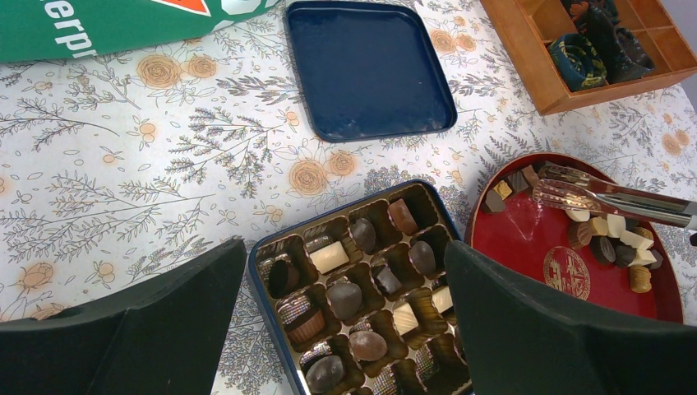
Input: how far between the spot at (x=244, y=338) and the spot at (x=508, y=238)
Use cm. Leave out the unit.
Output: 30.4
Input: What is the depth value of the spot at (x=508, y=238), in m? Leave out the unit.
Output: 0.409
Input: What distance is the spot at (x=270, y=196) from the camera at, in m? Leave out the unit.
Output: 0.343
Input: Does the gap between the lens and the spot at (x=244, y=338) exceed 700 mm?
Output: nope
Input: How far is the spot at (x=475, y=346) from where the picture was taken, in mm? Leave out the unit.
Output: 114
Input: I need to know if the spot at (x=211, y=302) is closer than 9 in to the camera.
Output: yep
